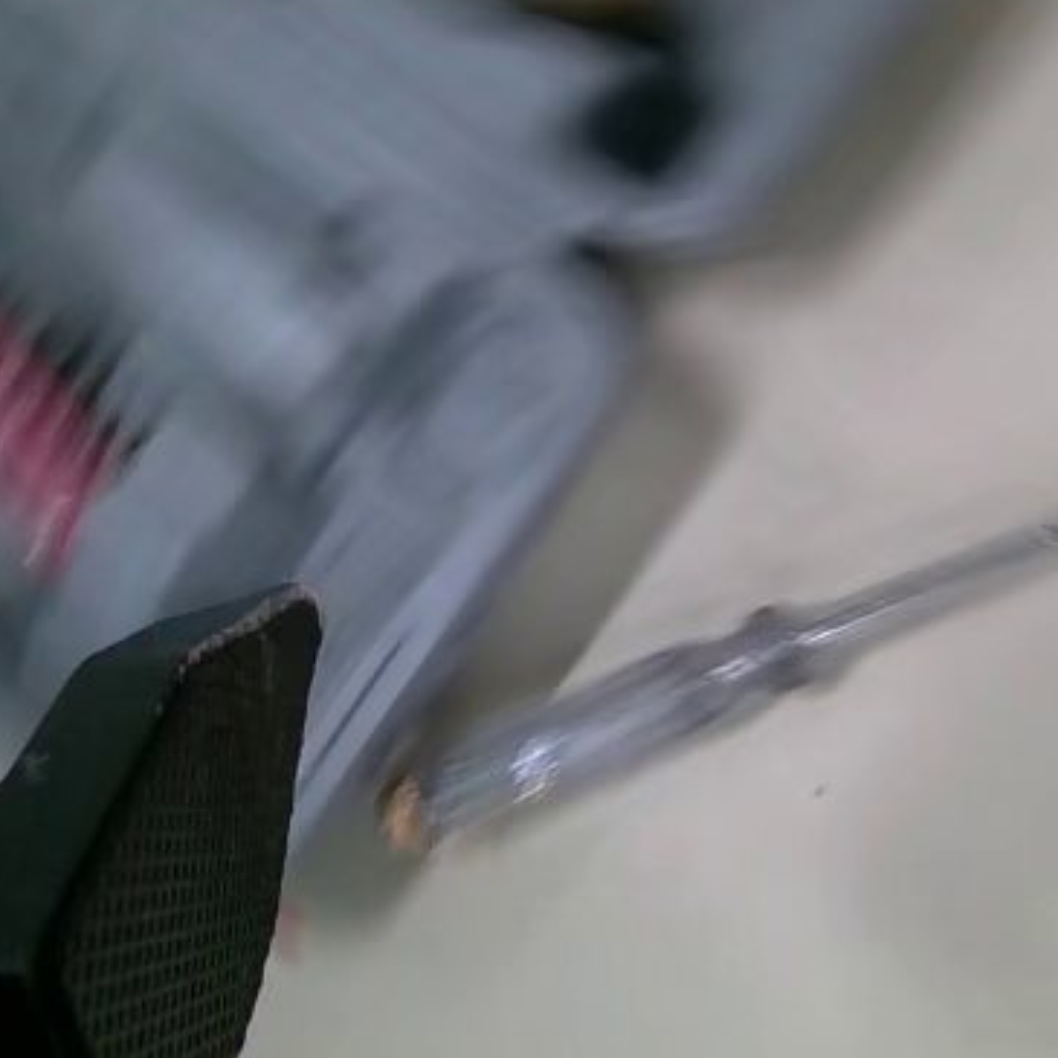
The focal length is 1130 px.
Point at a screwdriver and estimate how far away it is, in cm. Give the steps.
Position in the image: (673, 697)
Edge pixels: (784, 608), (817, 685)
Size in pixels = sqrt((817 - 784)^2 + (685 - 608)^2) = 84 px
True size ≈ 1.2 cm
Distance = focal length * true size / size in pixels = 1130 * 1.2 / 84 = 16.1 cm
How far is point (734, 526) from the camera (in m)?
0.167
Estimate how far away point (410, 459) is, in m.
0.176
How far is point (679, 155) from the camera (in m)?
0.161
